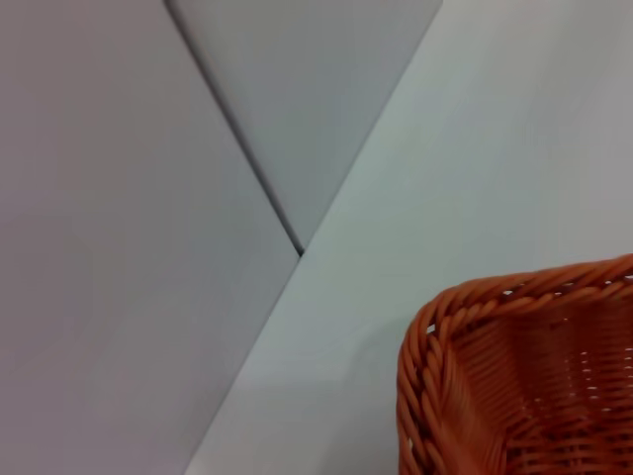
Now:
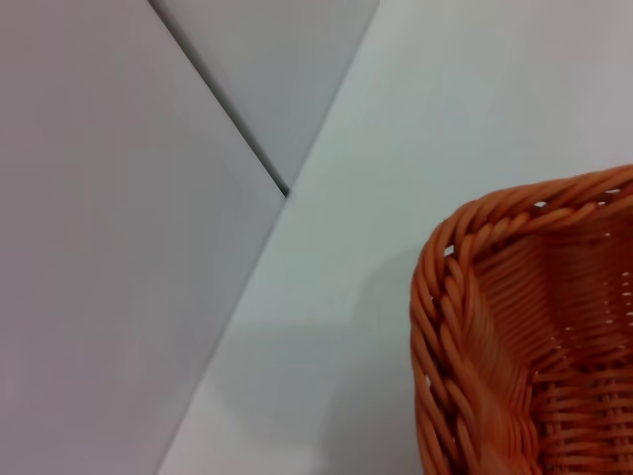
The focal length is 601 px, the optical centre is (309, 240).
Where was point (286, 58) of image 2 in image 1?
[309, 136]
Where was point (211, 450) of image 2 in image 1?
out of view
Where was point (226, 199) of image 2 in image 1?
[248, 257]
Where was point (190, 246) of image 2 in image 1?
[214, 298]
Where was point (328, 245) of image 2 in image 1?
[337, 304]
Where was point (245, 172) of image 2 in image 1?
[267, 233]
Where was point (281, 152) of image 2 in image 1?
[298, 217]
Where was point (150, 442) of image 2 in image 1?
out of view
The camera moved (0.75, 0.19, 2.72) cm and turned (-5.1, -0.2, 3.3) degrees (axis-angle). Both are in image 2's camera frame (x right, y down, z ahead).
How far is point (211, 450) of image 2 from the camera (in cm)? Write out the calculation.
Same point in image 1: out of view, so can't triangulate
Estimated depth ≈ 28.4 cm
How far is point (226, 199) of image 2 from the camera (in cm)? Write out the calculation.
Same point in image 1: (248, 257)
Lens distortion: small
Corrected for the turn = (248, 257) rotated by (5.1, 0.2, -3.3) degrees = (250, 207)
Shift in x = 250 - 226 = 24 px
Pixels from centre = 250 - 309 = -59 px
Depth = (focal length * move right - pixels from centre * move ahead) / shift = (601 * 0.75 - (-59) * 2.72) / 24 = (450.75 - (-160.48)) / 24 = 611.23 / 24 = 25.5 cm
